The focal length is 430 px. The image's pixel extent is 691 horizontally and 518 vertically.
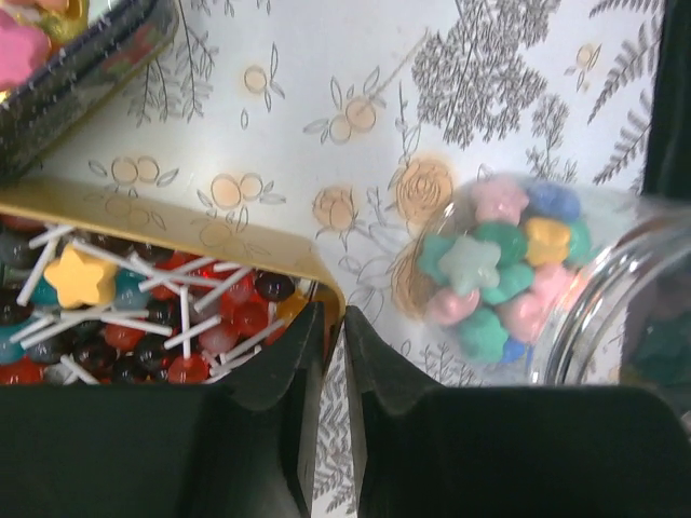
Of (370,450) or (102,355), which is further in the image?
(102,355)

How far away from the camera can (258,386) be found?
76mm

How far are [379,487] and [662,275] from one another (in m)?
0.083

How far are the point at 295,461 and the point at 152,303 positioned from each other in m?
0.097

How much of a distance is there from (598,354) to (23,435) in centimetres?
11.2

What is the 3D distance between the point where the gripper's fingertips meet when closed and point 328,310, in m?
0.004

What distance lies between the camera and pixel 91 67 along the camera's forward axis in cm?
10.6

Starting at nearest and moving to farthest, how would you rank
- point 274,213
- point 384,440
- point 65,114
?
point 384,440
point 65,114
point 274,213

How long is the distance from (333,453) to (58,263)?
15.2 cm

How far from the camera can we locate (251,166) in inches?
6.43

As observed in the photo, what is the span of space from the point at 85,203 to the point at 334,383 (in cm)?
12.9

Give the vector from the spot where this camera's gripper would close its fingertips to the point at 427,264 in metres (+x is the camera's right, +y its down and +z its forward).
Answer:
(0.040, -0.017, 0.030)

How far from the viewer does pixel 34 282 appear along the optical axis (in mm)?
137

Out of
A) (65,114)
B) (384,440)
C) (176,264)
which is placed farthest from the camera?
(176,264)

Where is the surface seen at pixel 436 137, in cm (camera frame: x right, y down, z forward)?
(4.2, -5.2, 17.6)

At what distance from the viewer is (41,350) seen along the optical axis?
0.472 feet

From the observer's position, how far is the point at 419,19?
16.1 cm

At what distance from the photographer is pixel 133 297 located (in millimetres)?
147

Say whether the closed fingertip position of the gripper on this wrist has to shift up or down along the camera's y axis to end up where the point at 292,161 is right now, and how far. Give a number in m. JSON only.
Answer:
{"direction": "up", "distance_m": 0.058}

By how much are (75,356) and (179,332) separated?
0.037 meters

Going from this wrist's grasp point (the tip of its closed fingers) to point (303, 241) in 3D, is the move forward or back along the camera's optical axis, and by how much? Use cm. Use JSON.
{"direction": "forward", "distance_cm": 2.6}

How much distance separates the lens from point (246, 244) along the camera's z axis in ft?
0.491

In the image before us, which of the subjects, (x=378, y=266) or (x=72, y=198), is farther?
(x=378, y=266)

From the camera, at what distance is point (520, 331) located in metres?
0.184

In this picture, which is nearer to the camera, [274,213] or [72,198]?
[72,198]

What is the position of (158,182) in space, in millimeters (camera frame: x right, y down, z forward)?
(-67, -30, 158)

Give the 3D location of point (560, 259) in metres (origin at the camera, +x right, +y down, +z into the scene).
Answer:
(0.095, -0.001, 0.179)
